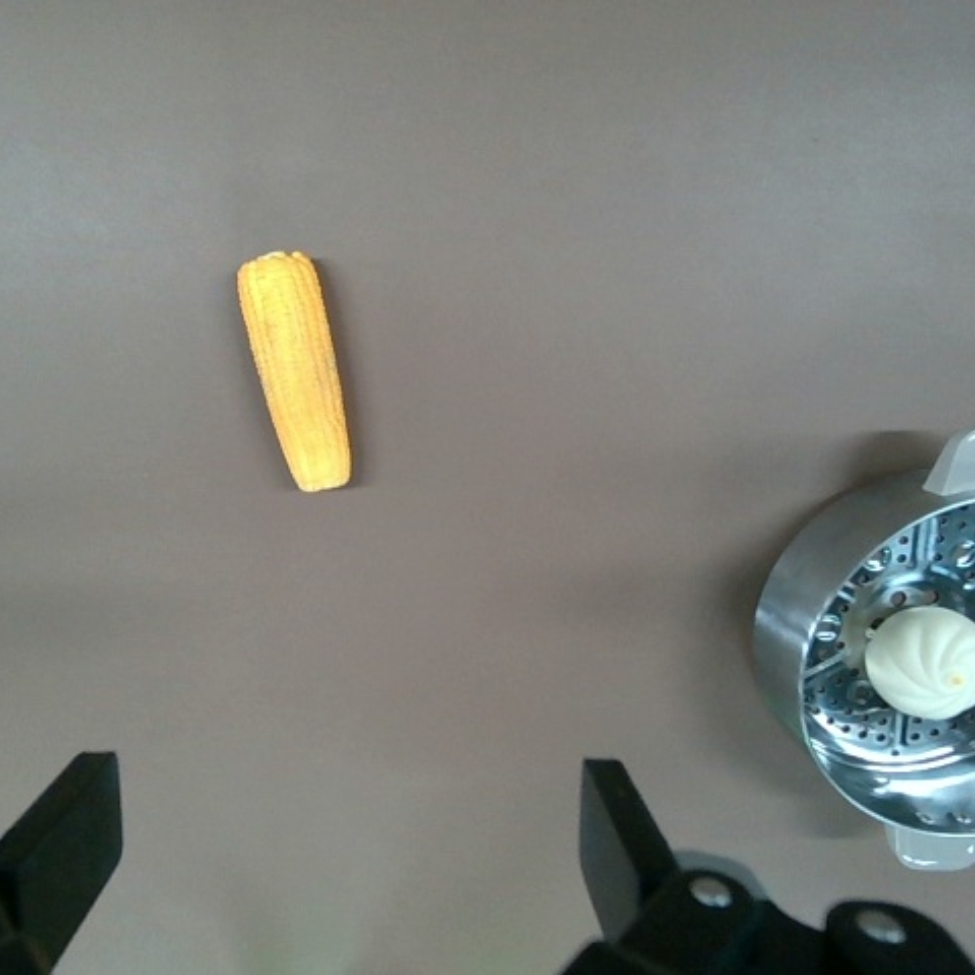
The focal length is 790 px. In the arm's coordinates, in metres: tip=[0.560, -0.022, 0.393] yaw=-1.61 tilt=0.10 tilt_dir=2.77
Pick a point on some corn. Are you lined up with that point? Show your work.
Corn: pixel (279, 293)
Spot straight below the gripper: (405, 459)
Offset right in the picture ≈ -0.075 m
Offset up in the picture ≈ 0.113 m
Picture right, in the arm's axes = (cos(yaw), sin(yaw)) = (cos(-1.61), sin(-1.61)) = (-0.039, -0.999)
Picture up, in the arm's axes = (-sin(yaw), cos(yaw)) = (0.999, -0.039)
Move = offset right · picture right + offset up · picture up = -0.075 · (-0.039, -0.999) + 0.113 · (0.999, -0.039) = (0.116, 0.071) m
New position = tip + move = (0.560, -0.022) + (0.116, 0.071) = (0.676, 0.049) m
Distance to move = √(0.116² + 0.071²) = 0.136 m
Lined up (within 0.02 m)? 0.136 ≥ 0.02, so no
